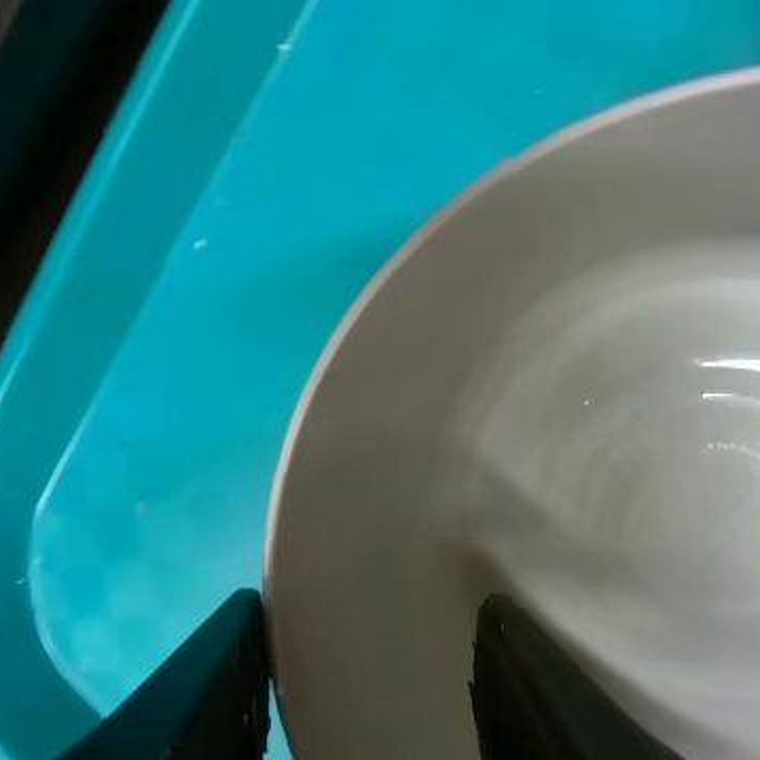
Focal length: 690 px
how far the teal tray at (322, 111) from gripper fingers
Use cm. Answer: 9.4
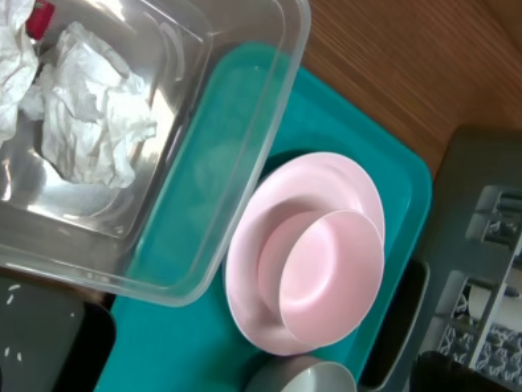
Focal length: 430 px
how far the teal tray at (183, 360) from gripper fingers
Use cm. Answer: 28.0
